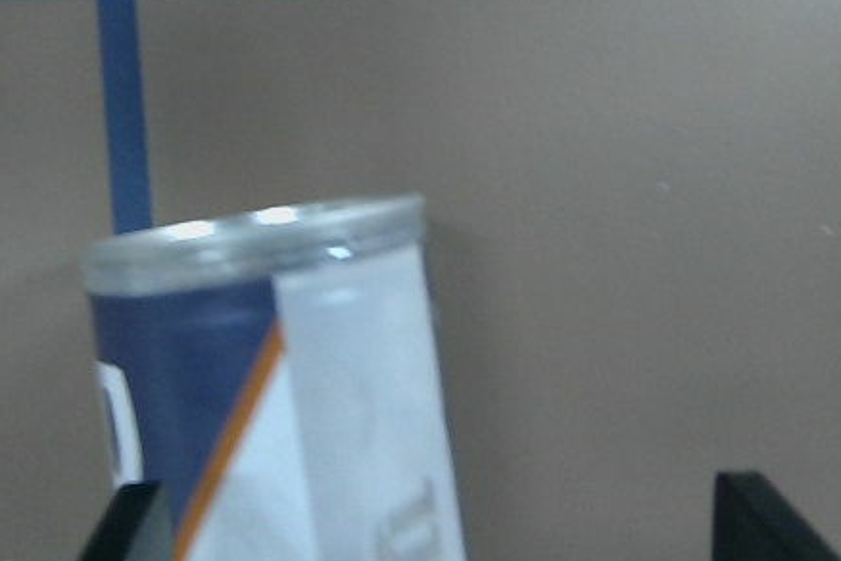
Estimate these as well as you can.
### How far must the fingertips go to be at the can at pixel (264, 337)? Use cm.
4.3

